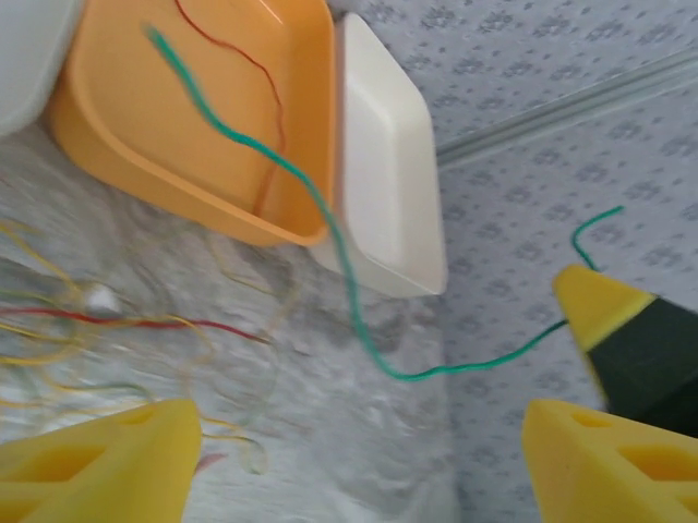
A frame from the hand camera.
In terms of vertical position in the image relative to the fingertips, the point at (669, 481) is further down.
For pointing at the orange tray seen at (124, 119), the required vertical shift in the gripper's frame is up.
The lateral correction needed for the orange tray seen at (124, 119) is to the left.
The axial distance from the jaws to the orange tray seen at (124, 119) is 28.5 centimeters.
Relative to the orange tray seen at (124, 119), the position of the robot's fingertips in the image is lower.
